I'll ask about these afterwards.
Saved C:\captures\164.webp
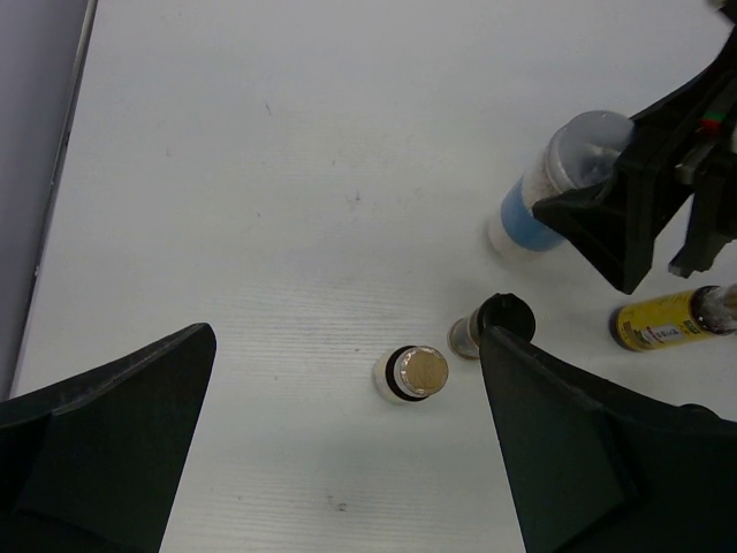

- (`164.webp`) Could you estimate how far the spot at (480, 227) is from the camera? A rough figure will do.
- approx. 43 cm
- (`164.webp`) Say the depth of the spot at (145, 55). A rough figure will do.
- approx. 46 cm
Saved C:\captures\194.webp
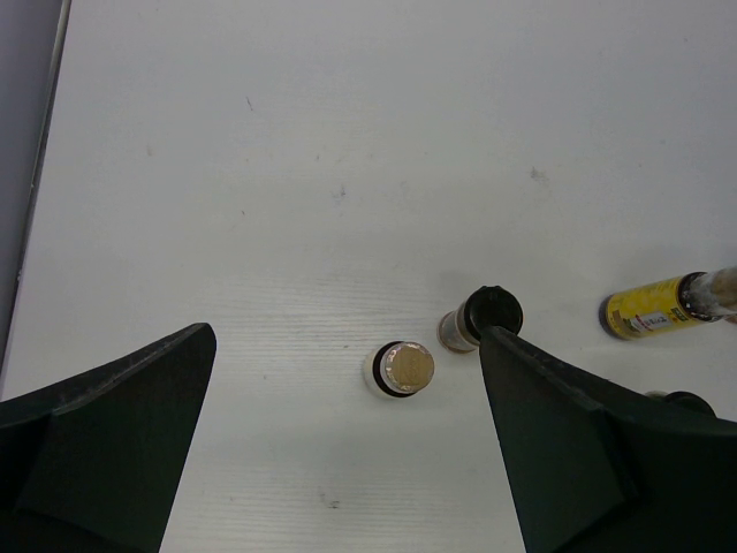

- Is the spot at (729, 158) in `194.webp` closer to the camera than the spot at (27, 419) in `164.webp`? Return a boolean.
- false
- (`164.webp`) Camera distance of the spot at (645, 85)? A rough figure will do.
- approx. 47 cm
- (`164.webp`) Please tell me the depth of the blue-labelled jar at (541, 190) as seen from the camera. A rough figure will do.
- approx. 28 cm
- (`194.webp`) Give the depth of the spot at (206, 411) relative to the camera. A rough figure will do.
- approx. 38 cm
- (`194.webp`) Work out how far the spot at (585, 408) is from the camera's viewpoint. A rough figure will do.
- approx. 8 cm
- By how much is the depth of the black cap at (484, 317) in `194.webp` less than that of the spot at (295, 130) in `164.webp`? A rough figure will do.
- 15 cm
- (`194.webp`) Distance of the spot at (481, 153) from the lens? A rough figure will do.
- approx. 44 cm
